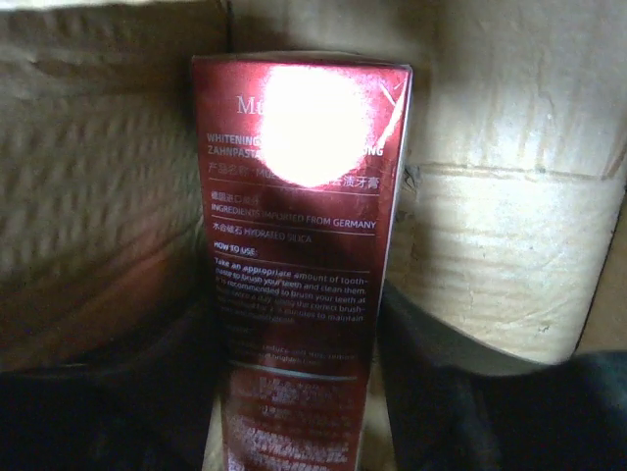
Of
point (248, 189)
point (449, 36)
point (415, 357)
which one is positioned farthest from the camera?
point (449, 36)

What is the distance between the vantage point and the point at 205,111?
9.3cm

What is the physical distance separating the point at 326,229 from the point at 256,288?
0.088 feet

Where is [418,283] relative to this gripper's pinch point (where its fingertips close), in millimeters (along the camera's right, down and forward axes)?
(51, 0, 20)

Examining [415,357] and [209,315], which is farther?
[209,315]

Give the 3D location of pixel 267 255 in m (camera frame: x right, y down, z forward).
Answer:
(-0.013, 0.005, 0.103)

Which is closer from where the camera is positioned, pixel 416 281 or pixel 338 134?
pixel 338 134

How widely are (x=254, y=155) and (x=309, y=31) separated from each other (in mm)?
67

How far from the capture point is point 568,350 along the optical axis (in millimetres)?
181

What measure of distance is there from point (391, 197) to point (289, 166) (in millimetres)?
26

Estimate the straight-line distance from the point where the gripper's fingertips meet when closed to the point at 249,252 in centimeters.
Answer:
4.9

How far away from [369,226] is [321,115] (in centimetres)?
2.9

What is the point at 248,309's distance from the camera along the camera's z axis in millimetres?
110

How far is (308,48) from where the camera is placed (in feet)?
0.446

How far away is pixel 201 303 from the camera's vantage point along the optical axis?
11.0 cm

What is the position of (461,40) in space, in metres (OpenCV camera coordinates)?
(0.051, -0.069, 0.134)

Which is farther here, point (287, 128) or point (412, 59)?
point (412, 59)

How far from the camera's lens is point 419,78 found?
0.455 feet

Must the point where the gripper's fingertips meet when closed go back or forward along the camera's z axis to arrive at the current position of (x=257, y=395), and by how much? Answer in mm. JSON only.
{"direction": "back", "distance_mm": 31}

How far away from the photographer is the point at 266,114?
0.090 metres

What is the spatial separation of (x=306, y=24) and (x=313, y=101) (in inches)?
2.49

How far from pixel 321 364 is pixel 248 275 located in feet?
0.111

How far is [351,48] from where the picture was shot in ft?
0.446

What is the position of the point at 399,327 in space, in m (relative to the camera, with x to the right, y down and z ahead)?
(0.020, 0.022, 0.094)

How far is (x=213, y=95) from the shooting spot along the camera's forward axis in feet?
0.299

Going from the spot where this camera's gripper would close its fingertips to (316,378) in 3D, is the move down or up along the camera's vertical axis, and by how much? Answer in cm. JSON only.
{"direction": "down", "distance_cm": 2.2}

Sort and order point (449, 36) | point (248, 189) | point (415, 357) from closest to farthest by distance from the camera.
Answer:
1. point (415, 357)
2. point (248, 189)
3. point (449, 36)
